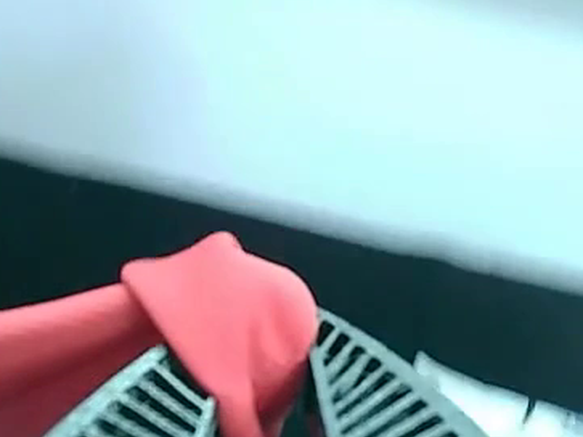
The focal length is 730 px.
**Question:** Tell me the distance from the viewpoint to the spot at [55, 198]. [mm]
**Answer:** roughly 537 mm

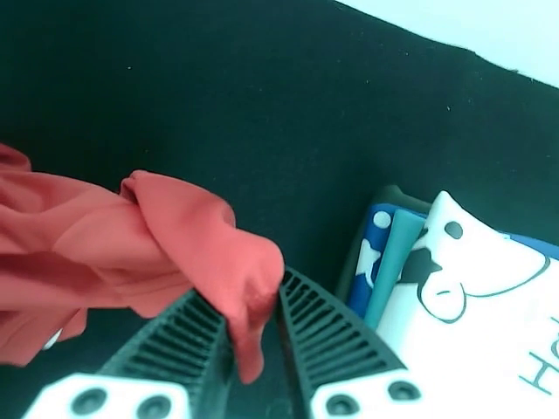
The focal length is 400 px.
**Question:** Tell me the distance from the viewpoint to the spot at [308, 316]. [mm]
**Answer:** roughly 103 mm

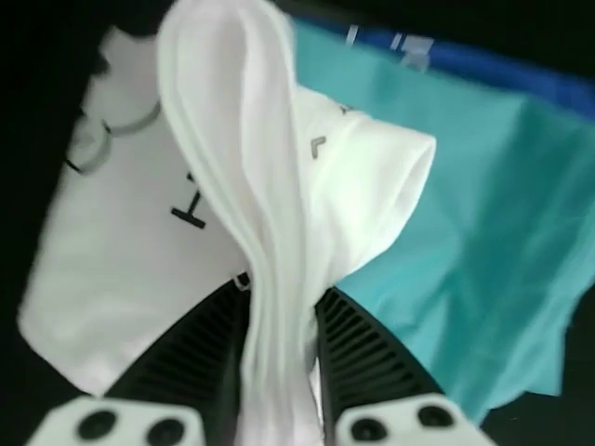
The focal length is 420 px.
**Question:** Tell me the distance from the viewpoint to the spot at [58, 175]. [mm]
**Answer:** roughly 203 mm

